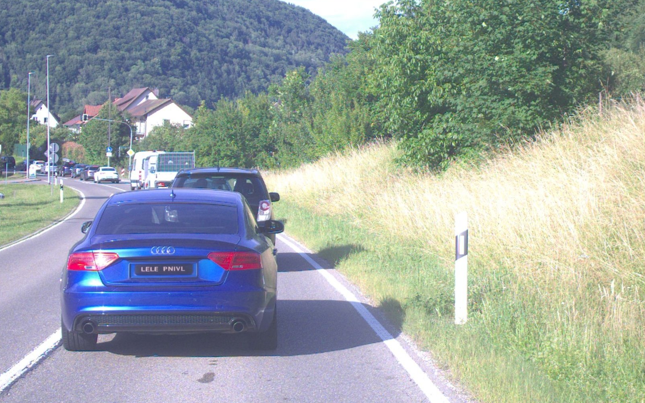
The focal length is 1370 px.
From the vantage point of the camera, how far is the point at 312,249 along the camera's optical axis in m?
27.3

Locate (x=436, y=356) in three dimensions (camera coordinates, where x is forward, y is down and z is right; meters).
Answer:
(11.73, 1.31, 0.97)

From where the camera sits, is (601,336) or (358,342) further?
(358,342)

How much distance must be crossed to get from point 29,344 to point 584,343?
199 inches

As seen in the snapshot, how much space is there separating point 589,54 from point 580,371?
84.2 ft

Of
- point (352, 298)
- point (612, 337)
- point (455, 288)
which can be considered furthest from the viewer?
point (352, 298)

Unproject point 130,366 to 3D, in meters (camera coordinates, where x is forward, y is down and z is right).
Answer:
(11.00, 1.31, -1.53)

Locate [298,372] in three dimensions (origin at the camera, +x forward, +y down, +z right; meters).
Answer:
(10.72, 1.32, -0.19)

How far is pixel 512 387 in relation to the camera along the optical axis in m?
9.40

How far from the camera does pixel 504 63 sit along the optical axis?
3400cm

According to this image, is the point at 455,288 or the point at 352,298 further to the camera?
the point at 352,298

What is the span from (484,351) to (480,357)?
0.26m

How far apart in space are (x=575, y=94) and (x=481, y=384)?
2534 cm

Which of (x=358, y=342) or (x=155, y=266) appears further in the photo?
(x=358, y=342)

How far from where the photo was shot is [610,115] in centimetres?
2907

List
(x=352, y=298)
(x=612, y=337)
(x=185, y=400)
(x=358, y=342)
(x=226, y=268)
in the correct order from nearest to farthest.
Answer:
(x=185, y=400) < (x=612, y=337) < (x=226, y=268) < (x=358, y=342) < (x=352, y=298)

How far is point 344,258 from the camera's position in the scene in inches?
923

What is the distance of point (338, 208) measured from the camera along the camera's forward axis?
3817 centimetres

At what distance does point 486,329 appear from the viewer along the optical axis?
1225cm

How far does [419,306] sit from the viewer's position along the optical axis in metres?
14.4

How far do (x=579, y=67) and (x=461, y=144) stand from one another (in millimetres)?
7363

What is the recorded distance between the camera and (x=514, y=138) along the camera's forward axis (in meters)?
35.2

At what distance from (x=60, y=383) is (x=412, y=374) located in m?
2.65
